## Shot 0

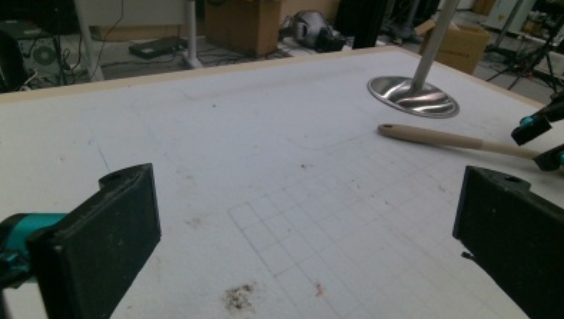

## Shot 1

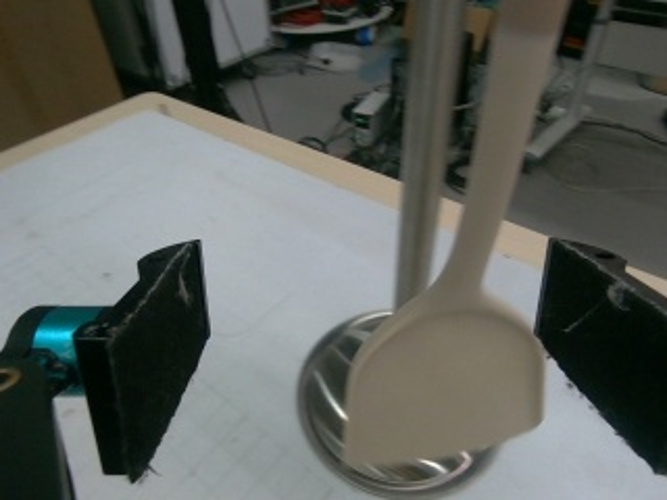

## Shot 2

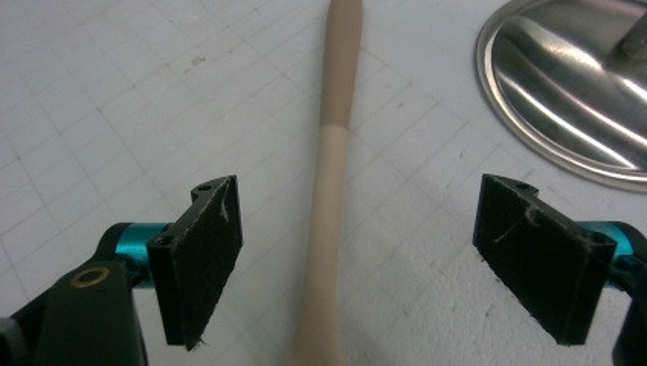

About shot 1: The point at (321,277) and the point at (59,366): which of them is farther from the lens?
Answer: The point at (321,277)
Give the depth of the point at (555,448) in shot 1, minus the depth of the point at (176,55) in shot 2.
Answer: 82 mm
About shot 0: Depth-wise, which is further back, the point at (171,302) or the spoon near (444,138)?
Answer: The spoon near (444,138)
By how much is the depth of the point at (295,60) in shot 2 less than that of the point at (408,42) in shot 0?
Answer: 3094 mm
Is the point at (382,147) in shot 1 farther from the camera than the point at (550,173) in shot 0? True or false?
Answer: True
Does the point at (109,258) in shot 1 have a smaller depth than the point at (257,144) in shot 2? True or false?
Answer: False
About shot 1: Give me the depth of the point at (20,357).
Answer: 66 mm
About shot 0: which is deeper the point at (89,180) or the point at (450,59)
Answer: The point at (450,59)
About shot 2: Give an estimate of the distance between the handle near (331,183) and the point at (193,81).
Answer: 109 mm
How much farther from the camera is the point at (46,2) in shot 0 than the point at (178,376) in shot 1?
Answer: 1963 mm
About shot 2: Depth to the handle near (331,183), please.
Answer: 166 mm
